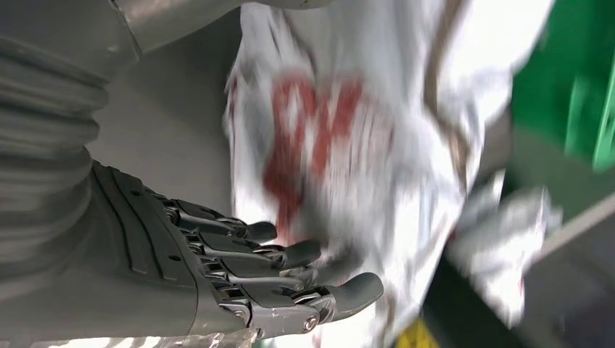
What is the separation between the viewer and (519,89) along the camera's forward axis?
0.319 metres

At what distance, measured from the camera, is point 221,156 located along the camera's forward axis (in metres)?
0.247

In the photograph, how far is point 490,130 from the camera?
0.347 m

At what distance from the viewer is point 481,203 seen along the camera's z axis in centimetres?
38.2

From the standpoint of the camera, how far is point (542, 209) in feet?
1.278
